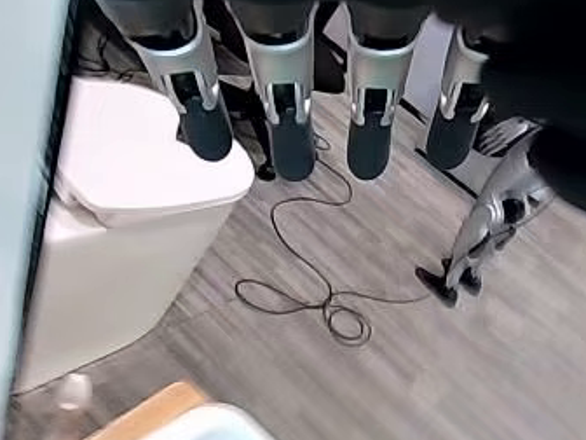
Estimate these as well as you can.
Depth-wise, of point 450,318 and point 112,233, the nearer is point 112,233.
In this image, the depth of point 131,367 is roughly 1.10m.
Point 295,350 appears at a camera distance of 1.27m.
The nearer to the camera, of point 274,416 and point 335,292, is point 274,416.
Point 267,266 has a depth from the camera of 1.47m.
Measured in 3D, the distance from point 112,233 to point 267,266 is 0.69m.
